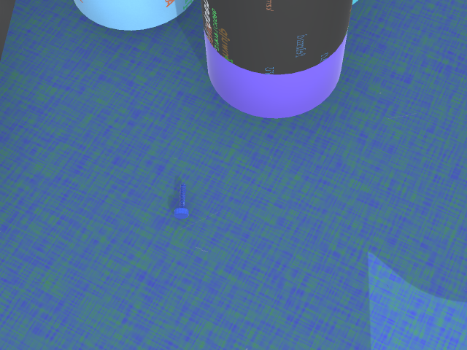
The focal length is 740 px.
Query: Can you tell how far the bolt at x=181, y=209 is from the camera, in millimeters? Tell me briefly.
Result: The camera depth at the bolt at x=181, y=209 is 371 mm.
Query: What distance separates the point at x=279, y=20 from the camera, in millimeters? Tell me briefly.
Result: The depth of the point at x=279, y=20 is 332 mm.
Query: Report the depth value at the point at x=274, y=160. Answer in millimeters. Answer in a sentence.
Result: The camera sees the point at x=274, y=160 at a depth of 391 mm.
